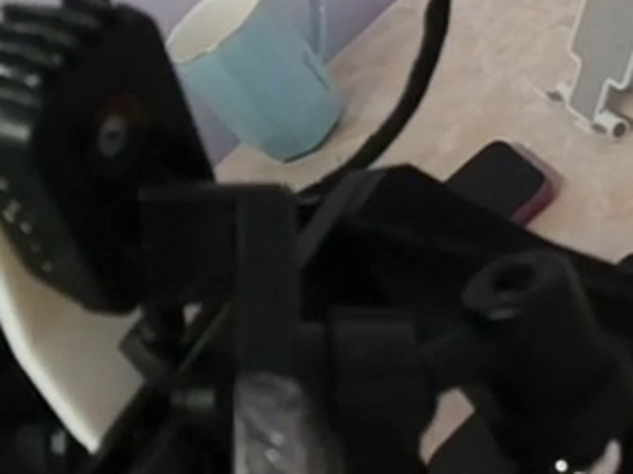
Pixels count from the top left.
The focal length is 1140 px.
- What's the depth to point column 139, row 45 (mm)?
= 190
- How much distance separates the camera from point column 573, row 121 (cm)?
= 63.2
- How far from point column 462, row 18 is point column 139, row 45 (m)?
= 0.624
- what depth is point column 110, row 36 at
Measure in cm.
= 18.3
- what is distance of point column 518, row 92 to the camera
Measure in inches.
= 26.9
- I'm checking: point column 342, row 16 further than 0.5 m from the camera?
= yes
